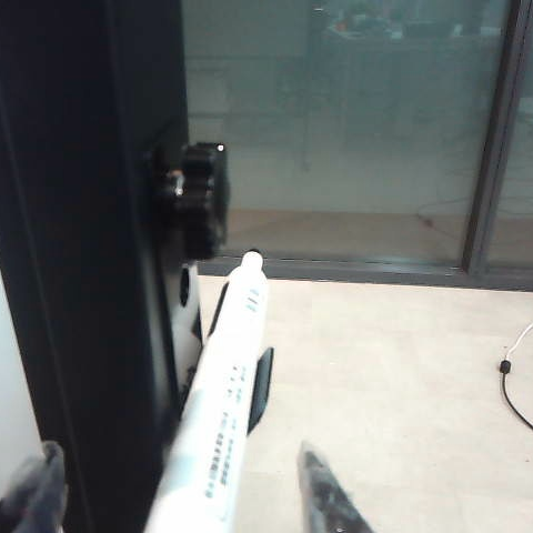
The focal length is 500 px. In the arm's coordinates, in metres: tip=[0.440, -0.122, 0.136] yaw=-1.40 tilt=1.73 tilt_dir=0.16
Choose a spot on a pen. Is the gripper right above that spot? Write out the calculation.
Pen: pixel (221, 412)
Where the gripper would land: (182, 461)
Error right in the image ≈ 0.007 m
Error up in the image ≈ 0.012 m
Image right, in the arm's axes = (cos(yaw), sin(yaw)) = (cos(-1.40), sin(-1.40)) = (0.170, -0.985)
Image up, in the arm's axes = (-sin(yaw), cos(yaw)) = (0.985, 0.170)
Move = error right · image right + error up · image up = 0.007 · (0.170, -0.985) + 0.012 · (0.985, 0.170) = (0.013, -0.005) m
Goal = tip + move = (0.440, -0.122) + (0.013, -0.005) = (0.453, -0.127) m
Length of the move = √(0.013² + (-0.005)²) = 0.014 m
Lined up (within 0.02 m)? 0.014 < 0.02, so yes
